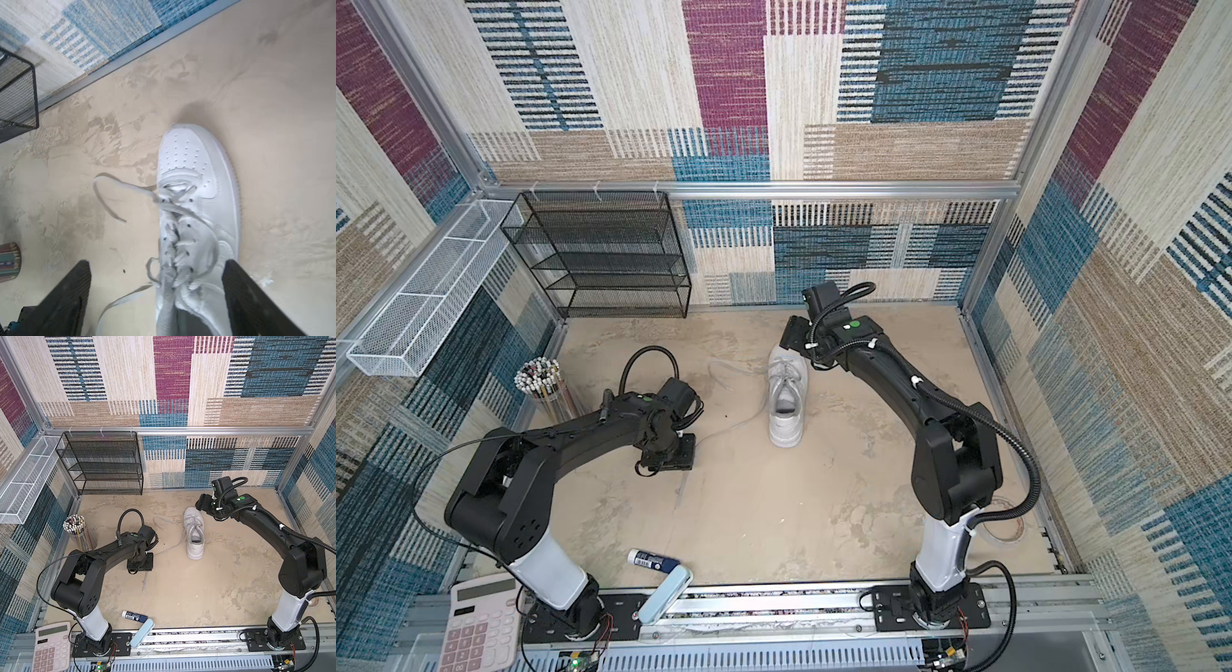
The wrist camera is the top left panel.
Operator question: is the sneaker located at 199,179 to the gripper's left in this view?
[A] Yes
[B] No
B

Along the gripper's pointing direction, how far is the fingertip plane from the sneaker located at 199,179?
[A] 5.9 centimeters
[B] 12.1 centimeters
B

